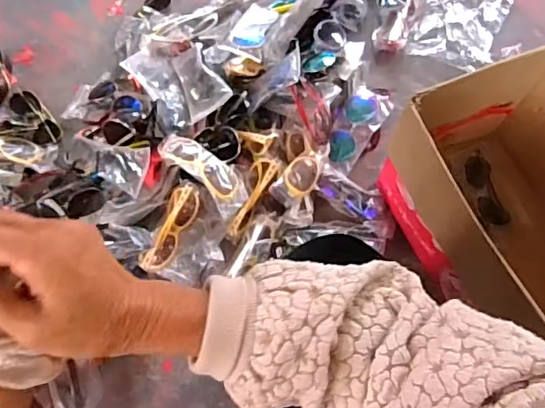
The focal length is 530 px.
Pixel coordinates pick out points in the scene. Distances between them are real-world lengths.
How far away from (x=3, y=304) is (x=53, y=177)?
2.258 feet

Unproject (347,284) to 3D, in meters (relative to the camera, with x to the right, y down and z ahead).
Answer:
(0.048, 0.051, 0.335)

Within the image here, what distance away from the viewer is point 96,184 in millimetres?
885

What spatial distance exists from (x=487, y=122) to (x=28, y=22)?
3.058ft

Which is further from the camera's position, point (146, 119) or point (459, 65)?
point (459, 65)

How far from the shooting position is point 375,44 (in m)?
1.09

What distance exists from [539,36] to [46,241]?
112.3cm

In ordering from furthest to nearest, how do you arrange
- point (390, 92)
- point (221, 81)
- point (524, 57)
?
point (390, 92) > point (221, 81) > point (524, 57)

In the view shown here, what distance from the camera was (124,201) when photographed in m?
0.85

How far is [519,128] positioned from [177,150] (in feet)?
1.94

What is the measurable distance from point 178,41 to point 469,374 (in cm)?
89.2

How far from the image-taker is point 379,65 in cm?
108.0

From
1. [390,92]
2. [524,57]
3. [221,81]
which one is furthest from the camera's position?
[390,92]

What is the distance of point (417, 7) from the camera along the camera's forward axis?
43.57 inches

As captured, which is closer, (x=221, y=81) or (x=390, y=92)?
(x=221, y=81)

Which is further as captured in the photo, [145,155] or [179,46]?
[179,46]

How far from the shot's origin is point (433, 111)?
92.8 centimetres

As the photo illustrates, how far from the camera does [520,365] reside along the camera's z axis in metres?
0.26

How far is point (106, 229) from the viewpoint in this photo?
0.84 metres

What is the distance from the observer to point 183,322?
1.059 feet

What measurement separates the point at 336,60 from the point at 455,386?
0.76 metres

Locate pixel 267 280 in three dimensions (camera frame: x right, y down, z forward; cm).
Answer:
(-0.3, 5.0, 34.3)

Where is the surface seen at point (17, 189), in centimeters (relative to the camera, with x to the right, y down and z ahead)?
(-43.3, -2.5, 89.4)
